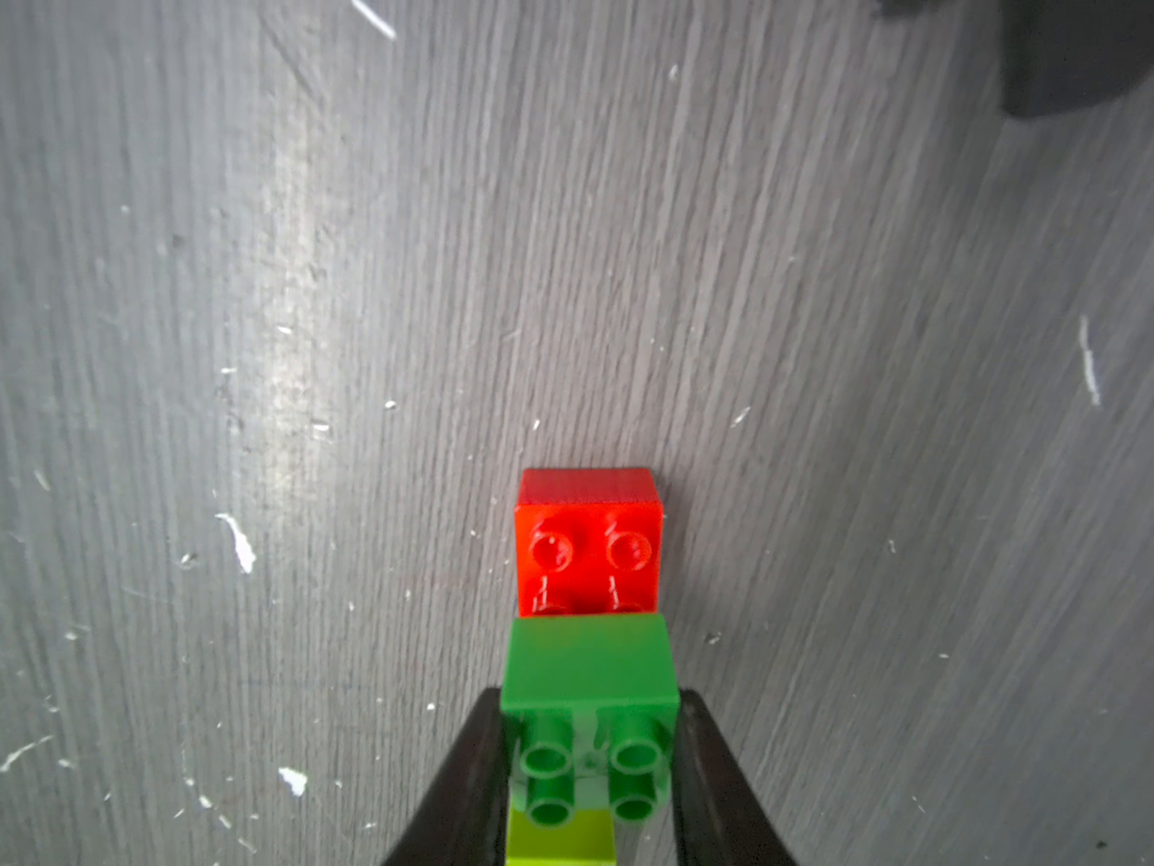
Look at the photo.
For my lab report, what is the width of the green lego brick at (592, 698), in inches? 1.2in.
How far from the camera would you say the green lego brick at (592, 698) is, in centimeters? 8.4cm.
